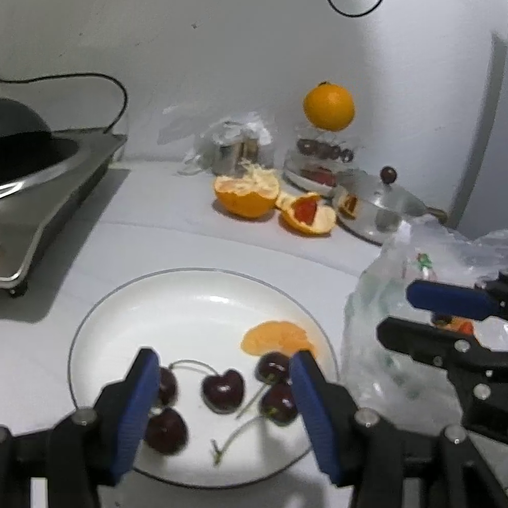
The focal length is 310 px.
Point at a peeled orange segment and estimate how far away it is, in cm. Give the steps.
Location: (279, 338)
Edge pixels: (242, 339), (308, 337)
Span in the image = √((308 - 242)² + (339 - 337)²) = 66 px
Real span ≈ 5.1 cm
Distance = focal length × real span / span in the image = 310 × 5.1 / 66 = 24.0 cm
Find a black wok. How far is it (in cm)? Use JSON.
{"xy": [7, 121], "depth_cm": 33.6}
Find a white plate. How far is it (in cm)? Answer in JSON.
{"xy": [174, 307], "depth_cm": 26.2}
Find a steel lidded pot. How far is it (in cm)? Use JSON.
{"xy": [384, 205], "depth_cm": 43.3}
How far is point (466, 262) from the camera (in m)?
0.30
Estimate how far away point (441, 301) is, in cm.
14.8
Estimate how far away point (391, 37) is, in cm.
48.2
